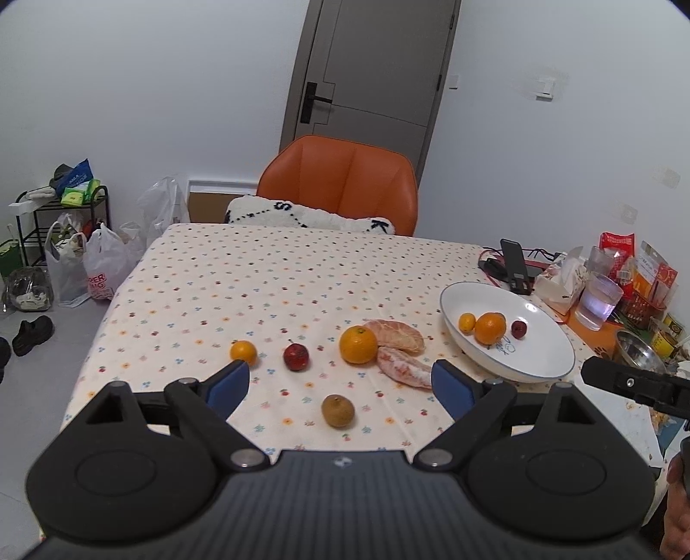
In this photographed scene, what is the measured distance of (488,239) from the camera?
136.1 cm

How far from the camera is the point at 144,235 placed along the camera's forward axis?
1452 millimetres

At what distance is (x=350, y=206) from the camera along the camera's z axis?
95.5 centimetres

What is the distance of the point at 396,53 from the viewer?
1459 millimetres

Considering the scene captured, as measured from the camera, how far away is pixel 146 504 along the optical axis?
0.130 ft

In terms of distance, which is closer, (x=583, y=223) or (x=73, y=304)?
(x=583, y=223)

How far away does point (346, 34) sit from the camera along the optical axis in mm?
1346

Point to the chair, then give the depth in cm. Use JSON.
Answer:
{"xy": [341, 185], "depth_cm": 95.0}

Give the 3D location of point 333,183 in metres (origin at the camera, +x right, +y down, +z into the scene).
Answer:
(-0.028, -0.319, 0.945)

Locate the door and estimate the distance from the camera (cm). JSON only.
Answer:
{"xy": [371, 73], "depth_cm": 150.5}

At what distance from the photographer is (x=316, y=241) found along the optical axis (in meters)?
0.575

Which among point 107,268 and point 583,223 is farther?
point 107,268

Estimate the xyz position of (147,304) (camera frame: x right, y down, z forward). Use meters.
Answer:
(-0.231, 0.019, 0.330)

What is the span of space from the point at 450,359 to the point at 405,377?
86 mm

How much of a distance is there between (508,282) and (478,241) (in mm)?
918

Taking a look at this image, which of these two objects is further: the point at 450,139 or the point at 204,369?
the point at 450,139

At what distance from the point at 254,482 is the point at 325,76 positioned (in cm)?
183.9

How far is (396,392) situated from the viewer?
0.298 m

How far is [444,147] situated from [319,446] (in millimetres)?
1825
